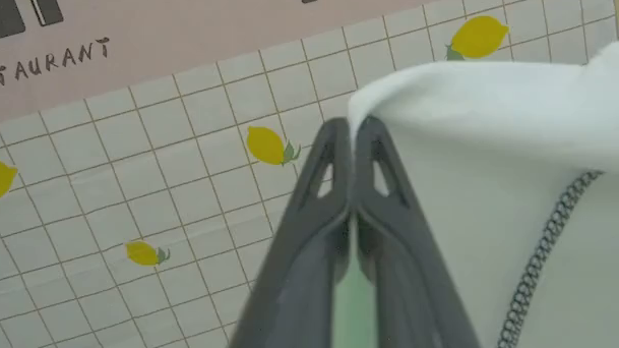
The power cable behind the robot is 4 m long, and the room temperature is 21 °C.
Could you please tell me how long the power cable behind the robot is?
The power cable is 4 m long.
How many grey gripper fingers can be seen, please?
Two gripper fingers
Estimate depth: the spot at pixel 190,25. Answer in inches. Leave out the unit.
21.1
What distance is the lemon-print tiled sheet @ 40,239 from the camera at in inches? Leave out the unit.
24.0
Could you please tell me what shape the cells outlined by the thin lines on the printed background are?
The cells are roughly square.
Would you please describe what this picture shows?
A grey two-fingered gripper pinches a white cloth with a dark stitched line above a pale gridded sheet printed with yellow lemons and a pink band with lettering.
